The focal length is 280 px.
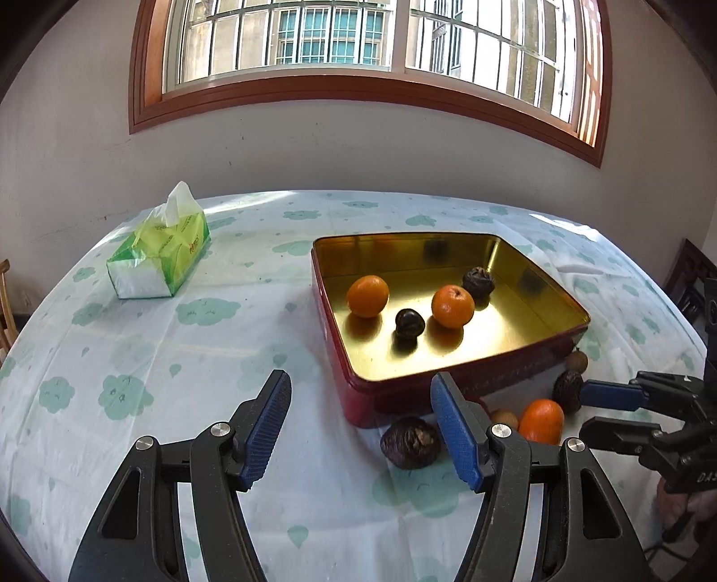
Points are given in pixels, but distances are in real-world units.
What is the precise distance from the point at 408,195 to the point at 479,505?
580 mm

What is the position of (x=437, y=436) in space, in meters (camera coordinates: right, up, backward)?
(0.045, -0.078, -0.143)

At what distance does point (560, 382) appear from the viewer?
167 millimetres

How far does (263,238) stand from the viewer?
1.215 feet

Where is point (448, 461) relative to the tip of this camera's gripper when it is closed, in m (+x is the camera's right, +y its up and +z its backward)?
(0.056, -0.065, -0.016)

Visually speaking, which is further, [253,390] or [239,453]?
[253,390]

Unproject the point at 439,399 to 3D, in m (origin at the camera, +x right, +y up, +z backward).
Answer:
(0.032, -0.039, -0.105)

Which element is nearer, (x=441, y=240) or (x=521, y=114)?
(x=441, y=240)

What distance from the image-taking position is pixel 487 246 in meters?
0.32

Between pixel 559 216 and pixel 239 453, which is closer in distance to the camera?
pixel 239 453

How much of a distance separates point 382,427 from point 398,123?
0.67m

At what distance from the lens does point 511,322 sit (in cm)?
25.8

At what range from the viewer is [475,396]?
18.1 cm

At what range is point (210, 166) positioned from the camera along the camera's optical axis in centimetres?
58.2

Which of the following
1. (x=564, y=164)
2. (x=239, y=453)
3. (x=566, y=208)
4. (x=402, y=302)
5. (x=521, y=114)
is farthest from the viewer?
(x=566, y=208)

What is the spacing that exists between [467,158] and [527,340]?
0.60 m

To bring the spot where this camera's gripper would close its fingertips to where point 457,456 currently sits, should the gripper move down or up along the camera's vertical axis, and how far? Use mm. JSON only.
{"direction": "down", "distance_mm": 17}

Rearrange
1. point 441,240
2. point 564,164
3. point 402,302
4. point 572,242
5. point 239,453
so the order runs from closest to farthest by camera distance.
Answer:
point 239,453 < point 402,302 < point 441,240 < point 572,242 < point 564,164

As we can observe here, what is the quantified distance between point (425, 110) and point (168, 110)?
674mm

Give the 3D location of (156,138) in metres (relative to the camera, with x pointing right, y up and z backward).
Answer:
(-0.556, 0.451, -0.494)

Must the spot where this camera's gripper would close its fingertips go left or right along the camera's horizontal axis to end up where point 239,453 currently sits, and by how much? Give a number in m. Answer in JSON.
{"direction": "left", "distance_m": 0.034}

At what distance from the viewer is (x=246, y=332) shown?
0.735ft

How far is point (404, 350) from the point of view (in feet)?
0.73

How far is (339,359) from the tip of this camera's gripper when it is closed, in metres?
0.03

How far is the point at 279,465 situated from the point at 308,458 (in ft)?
0.06

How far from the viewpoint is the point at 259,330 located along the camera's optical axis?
0.23m

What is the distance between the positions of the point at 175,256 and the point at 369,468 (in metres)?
0.28
